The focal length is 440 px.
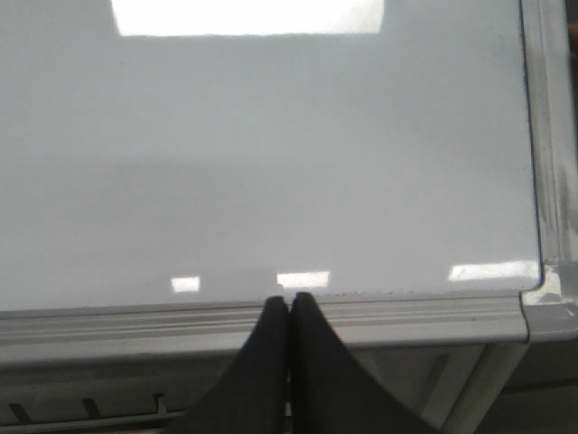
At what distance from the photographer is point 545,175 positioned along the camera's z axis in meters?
0.195

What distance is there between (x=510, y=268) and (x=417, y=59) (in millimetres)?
99

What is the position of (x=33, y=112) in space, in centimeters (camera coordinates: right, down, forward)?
(-10.0, -3.7, 17.3)

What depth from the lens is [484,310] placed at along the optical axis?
0.180m

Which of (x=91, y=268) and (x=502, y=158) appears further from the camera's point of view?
(x=502, y=158)

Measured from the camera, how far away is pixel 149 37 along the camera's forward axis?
180 mm

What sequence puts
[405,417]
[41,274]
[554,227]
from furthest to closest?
[554,227]
[41,274]
[405,417]

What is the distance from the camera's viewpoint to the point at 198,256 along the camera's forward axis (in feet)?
0.587

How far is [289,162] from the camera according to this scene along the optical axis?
187mm

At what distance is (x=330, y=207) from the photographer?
18.8 cm

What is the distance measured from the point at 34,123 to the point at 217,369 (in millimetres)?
122

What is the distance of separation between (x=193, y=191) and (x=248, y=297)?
49 mm

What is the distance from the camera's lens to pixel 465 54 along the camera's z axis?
0.199m

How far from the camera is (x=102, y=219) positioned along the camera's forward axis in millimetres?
175

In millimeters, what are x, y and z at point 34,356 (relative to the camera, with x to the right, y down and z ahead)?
(-91, 53, 158)

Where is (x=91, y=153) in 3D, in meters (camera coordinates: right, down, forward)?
(-0.079, -0.021, 0.175)

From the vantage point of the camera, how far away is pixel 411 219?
0.192 m

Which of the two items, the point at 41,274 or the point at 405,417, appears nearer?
the point at 405,417

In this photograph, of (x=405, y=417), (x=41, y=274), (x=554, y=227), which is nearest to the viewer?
(x=405, y=417)

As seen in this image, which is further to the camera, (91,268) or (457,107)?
(457,107)

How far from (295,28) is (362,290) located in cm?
11.3

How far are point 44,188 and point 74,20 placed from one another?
0.220 ft
